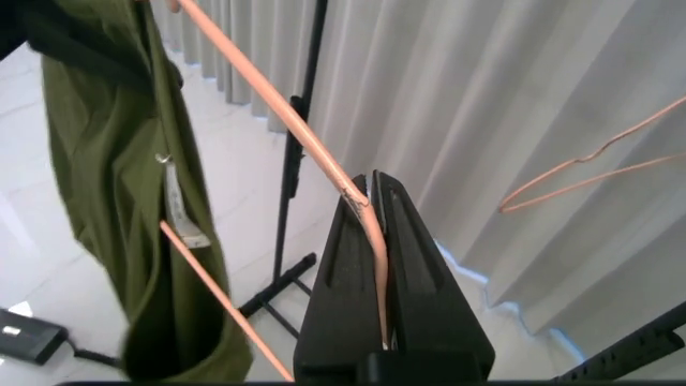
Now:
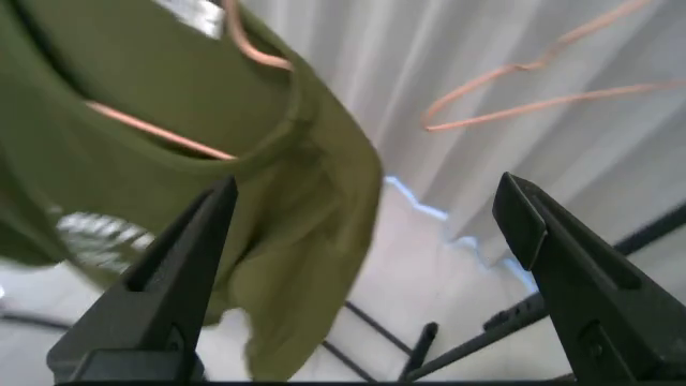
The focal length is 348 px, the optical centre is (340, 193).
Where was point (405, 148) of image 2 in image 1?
[446, 212]
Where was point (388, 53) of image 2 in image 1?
[431, 126]
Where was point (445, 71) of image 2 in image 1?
[485, 143]
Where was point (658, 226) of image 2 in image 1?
out of view
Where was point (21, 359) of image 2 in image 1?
out of view
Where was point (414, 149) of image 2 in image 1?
[454, 213]
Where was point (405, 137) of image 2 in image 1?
[446, 202]
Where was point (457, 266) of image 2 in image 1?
[499, 332]
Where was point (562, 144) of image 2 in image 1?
[603, 213]
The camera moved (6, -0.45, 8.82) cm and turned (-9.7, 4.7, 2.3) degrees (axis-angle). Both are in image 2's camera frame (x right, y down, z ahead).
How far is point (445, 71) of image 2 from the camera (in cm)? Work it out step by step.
Match in image 1: (485, 143)
Lens distortion: small
Without the rotation = (485, 143) rotated by (9.7, -4.7, -2.3) degrees = (454, 78)
Shift in x = 454 - 445 = 9 px, too small to triangulate
Depth: about 106.6 cm
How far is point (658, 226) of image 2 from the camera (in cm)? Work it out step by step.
Match in image 1: out of view, so can't triangulate
Depth: about 39.7 cm
